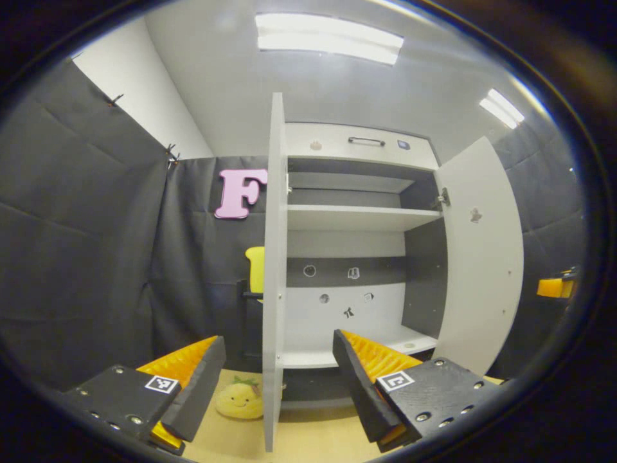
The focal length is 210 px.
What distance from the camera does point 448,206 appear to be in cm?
47.2

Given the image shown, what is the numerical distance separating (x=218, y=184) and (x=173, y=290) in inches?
25.50

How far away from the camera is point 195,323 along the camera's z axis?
0.76 m

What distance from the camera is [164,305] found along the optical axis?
2.465 feet

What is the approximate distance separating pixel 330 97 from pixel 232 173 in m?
1.36

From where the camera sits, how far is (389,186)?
67.9cm

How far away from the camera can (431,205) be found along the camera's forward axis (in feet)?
1.83

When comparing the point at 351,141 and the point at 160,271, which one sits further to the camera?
the point at 160,271

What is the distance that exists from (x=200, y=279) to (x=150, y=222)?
1.464 feet

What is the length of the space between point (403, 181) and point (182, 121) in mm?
1994

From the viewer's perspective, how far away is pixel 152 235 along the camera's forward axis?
839mm

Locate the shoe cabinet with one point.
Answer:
(355, 219)

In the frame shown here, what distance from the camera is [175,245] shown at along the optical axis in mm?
838

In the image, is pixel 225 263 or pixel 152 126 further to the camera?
pixel 152 126

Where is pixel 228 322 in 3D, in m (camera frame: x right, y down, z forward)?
(-0.343, 0.465, 0.783)

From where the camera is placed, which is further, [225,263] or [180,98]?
[180,98]

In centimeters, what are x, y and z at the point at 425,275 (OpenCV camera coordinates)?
(39.8, 16.2, 59.8)

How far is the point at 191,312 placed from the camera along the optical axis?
30.30 inches
